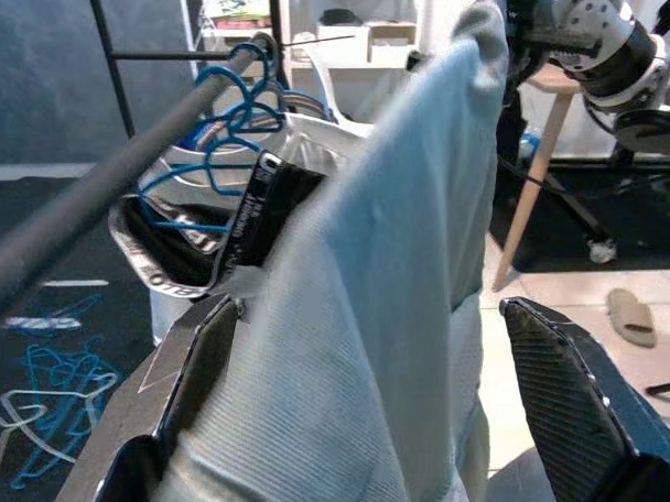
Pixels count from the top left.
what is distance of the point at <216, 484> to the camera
Approximately 6.6cm
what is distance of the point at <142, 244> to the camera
Approximately 56.5cm
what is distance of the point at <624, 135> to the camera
Approximately 38.7cm
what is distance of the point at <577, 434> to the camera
Approximately 7.5cm
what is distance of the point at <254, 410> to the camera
Approximately 7.2cm
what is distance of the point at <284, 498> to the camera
Approximately 6.8cm
